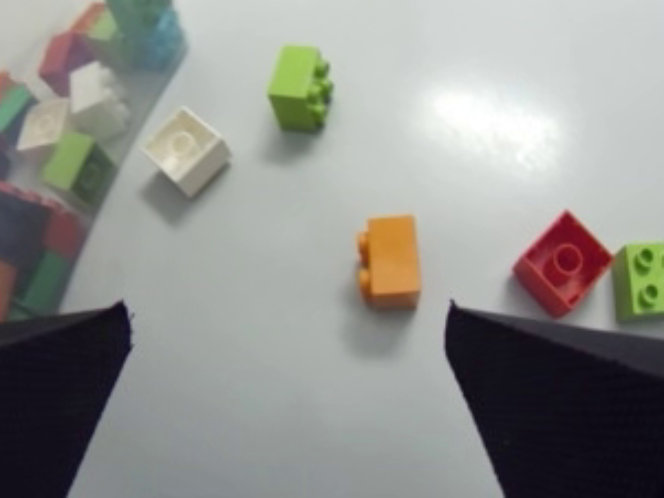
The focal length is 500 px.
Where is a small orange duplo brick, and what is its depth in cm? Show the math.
Pixel: (387, 245)
Edges: (362, 262), (418, 262)
Size in pixels = 418 - 362 = 56 px
Real size ≈ 2.1 cm
Depth = focal length × real size / size in pixels = 500 × 2.1 / 56 = 18.8 cm
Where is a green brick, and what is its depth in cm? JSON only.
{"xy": [647, 269], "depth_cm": 17.3}
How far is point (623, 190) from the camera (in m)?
0.21
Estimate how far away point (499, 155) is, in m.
0.23
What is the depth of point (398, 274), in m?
0.18
